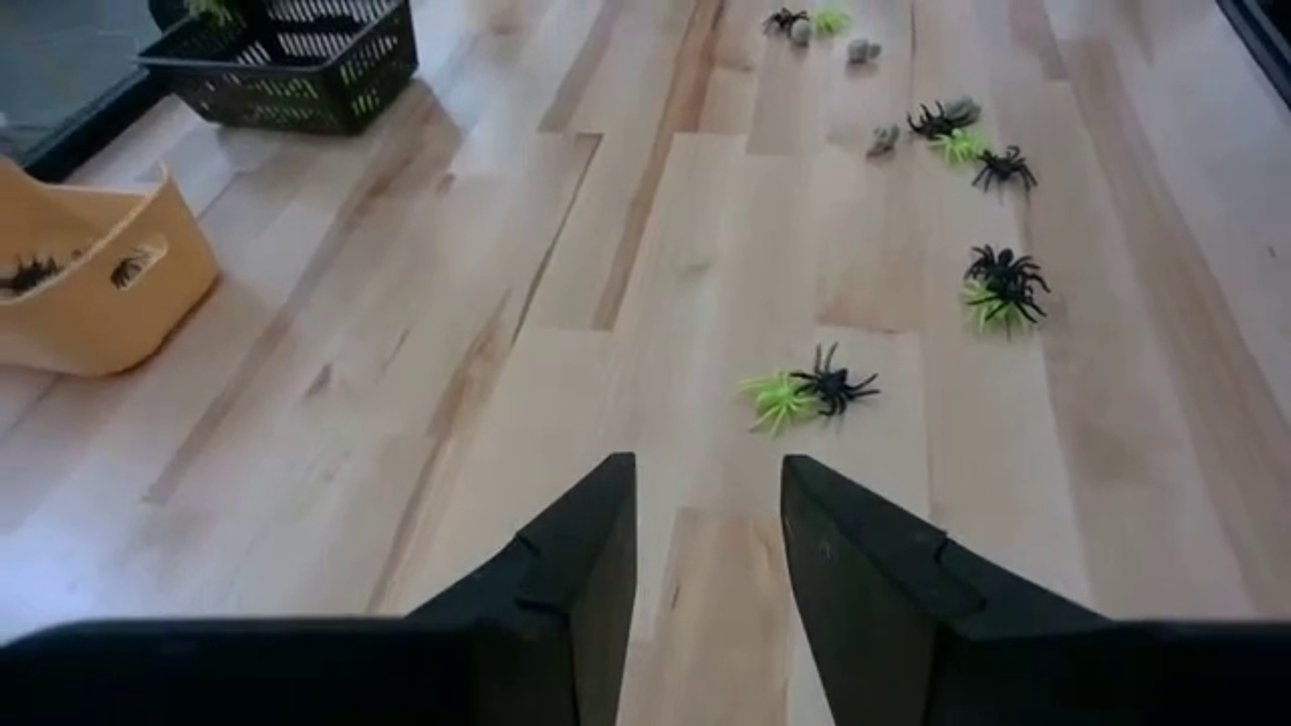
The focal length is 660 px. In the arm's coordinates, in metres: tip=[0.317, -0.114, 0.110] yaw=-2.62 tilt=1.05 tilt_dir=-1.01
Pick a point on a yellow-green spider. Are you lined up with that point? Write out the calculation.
Yellow-green spider: at (779, 398)
Spot straight below the gripper: (710, 676)
Error right in the image ≈ 0.033 m
Error up in the image ≈ 0.101 m
Image right, in the arm's axes = (cos(yaw), sin(yaw)) = (cos(-2.62), sin(-2.62)) = (-0.867, -0.498)
Image up, in the arm's axes = (-sin(yaw), cos(yaw)) = (0.498, -0.867)
Move = error right · image right + error up · image up = 0.033 · (-0.867, -0.498) + 0.101 · (0.498, -0.867) = (0.022, -0.104) m
Goal = tip + move = (0.317, -0.114) + (0.022, -0.104) = (0.339, -0.218) m
Length of the move = √(0.022² + (-0.104)²) = 0.106 m
Lined up (within 0.02 m)? 0.106 ≥ 0.02, so no
